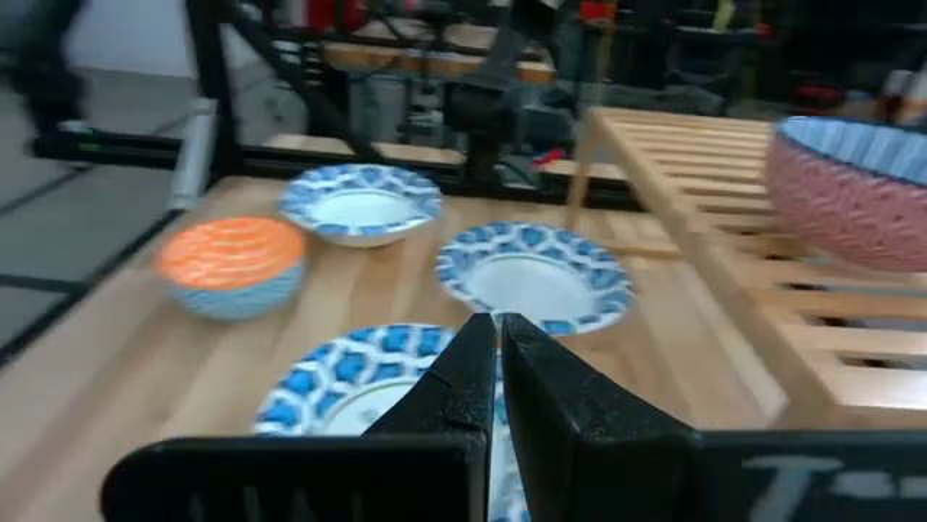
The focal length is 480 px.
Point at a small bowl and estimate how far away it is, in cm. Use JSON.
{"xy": [229, 263], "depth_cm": 45.7}
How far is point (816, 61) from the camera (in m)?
4.01
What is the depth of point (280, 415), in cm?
29.2
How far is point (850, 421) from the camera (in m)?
0.17
